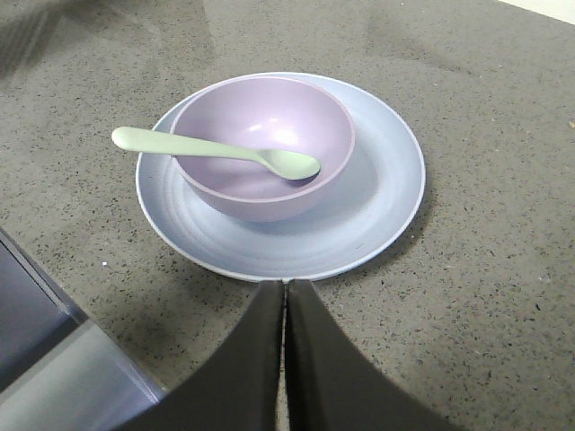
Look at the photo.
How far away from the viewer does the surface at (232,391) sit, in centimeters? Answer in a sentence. The distance from the camera to the surface at (232,391) is 6.8 centimetres.
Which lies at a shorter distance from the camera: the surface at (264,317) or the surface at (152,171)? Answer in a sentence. Out of the surface at (264,317) and the surface at (152,171), closest to the camera is the surface at (264,317).
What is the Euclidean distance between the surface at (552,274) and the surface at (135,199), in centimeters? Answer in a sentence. The segment joining the surface at (552,274) and the surface at (135,199) has a length of 32.3 centimetres.
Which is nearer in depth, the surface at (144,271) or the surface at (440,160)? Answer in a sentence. The nearer to the camera, of the surface at (144,271) and the surface at (440,160), is the surface at (144,271).
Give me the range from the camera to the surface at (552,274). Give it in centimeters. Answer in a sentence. The surface at (552,274) lies at roughly 32.2 centimetres from the camera.
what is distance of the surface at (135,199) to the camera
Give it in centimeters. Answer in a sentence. The depth at the surface at (135,199) is 36.9 centimetres.
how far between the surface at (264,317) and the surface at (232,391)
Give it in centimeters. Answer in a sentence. A straight line from the surface at (264,317) to the surface at (232,391) would be 2.7 centimetres long.
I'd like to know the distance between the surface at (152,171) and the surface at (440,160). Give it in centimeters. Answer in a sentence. The surface at (152,171) and the surface at (440,160) are 24.7 centimetres apart.
